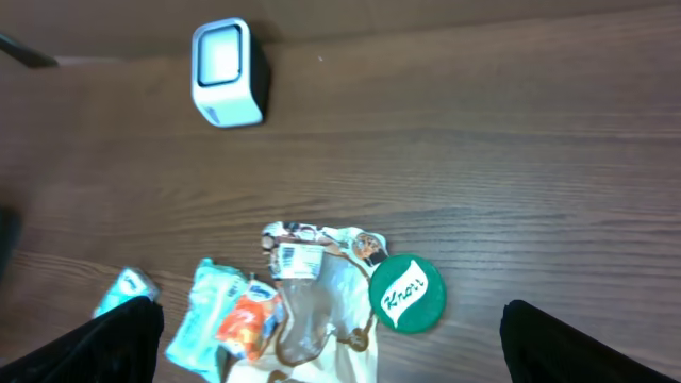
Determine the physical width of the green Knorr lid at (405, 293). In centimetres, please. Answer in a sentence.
The green Knorr lid at (405, 293) has a width of 6.4 cm.
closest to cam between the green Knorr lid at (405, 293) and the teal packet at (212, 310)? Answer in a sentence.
Between the green Knorr lid at (405, 293) and the teal packet at (212, 310), the one closer to the camera is the green Knorr lid.
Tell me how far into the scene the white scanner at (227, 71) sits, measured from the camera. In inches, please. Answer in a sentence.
Seen from the camera, the white scanner at (227, 71) lies at a depth of 18.1 in.
